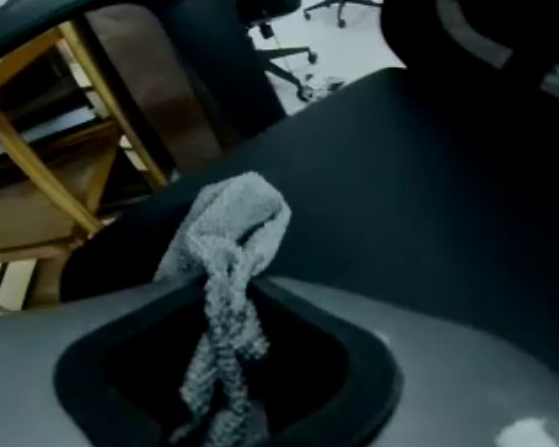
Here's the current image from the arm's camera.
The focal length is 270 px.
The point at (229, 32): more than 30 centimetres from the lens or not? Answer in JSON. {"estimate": false}
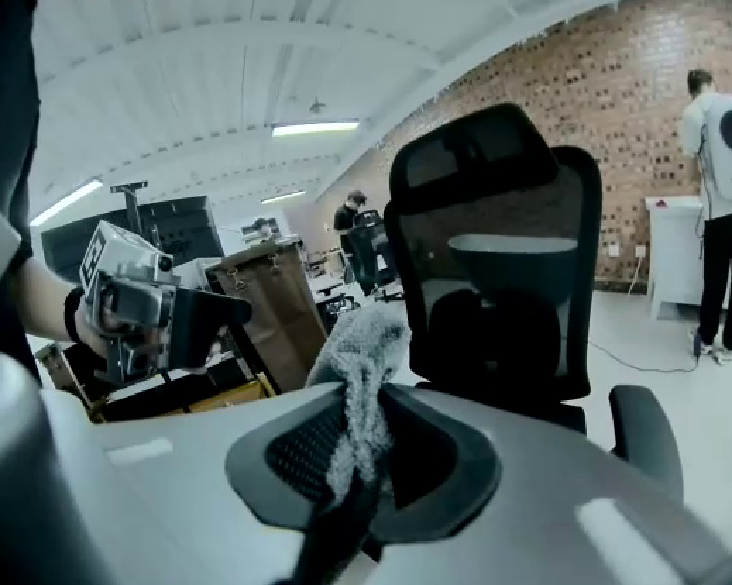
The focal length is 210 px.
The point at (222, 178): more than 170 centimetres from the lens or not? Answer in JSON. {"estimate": true}
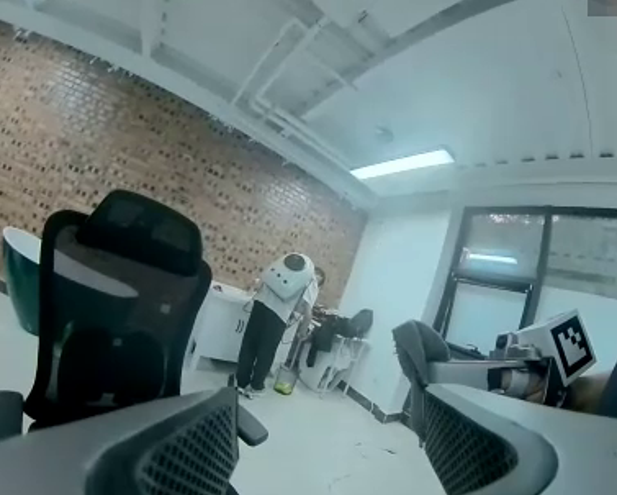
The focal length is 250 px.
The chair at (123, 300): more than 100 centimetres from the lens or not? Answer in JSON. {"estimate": false}
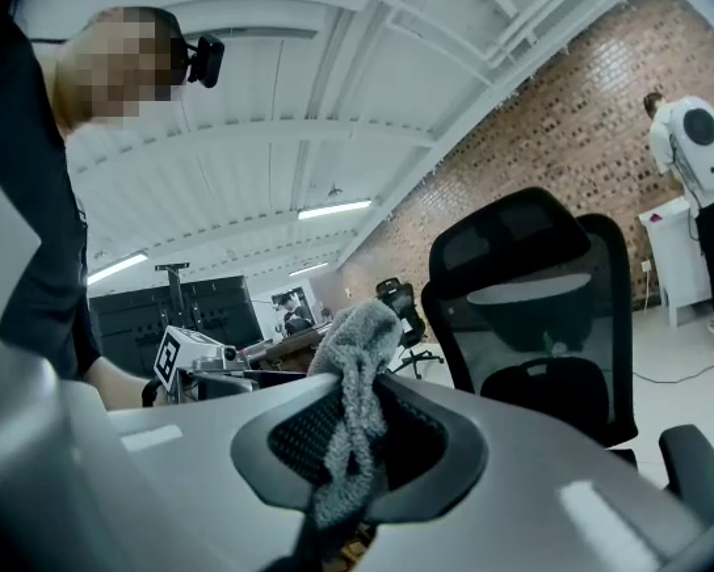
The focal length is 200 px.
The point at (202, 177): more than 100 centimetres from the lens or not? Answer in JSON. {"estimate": true}
